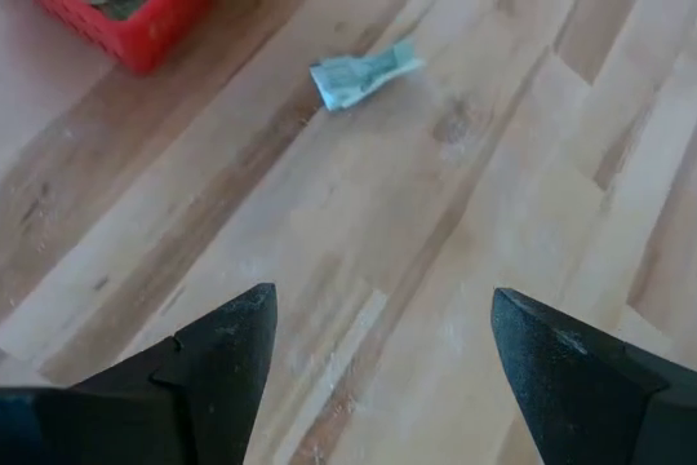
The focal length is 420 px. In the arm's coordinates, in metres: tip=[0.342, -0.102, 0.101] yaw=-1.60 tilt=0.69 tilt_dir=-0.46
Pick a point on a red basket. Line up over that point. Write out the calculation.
Red basket: pixel (136, 39)
Going straight down, the gripper lands at: (306, 327)
Offset right in the picture ≈ -0.084 m
Offset up in the picture ≈ 0.118 m
Picture right, in the arm's axes = (cos(yaw), sin(yaw)) = (cos(-1.60), sin(-1.60)) = (-0.029, -1.000)
Picture up, in the arm's axes = (-sin(yaw), cos(yaw)) = (1.000, -0.029)
Move = offset right * picture right + offset up * picture up = -0.084 * (-0.029, -1.000) + 0.118 * (1.000, -0.029) = (0.120, 0.081) m
Target = tip + move = (0.342, -0.102) + (0.120, 0.081) = (0.462, -0.021) m
Distance to move = sqrt(0.120^2 + 0.081^2) = 0.145 m
Lined up before the move (within 0.02 m)? 0.145 >= 0.02, so no
